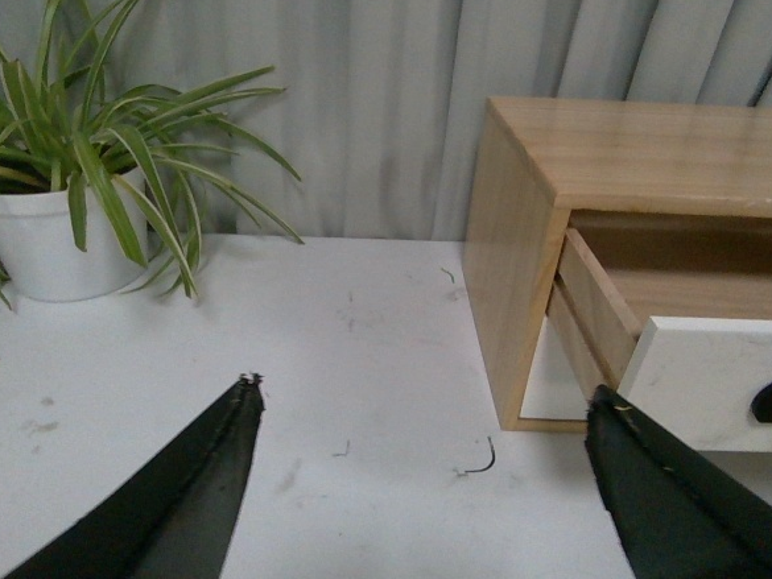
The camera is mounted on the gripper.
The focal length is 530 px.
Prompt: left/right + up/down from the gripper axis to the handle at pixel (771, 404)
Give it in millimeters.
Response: Shift 178 mm to the right and 105 mm down.

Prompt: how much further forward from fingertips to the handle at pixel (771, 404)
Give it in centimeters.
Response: Around 10.0 cm to go.

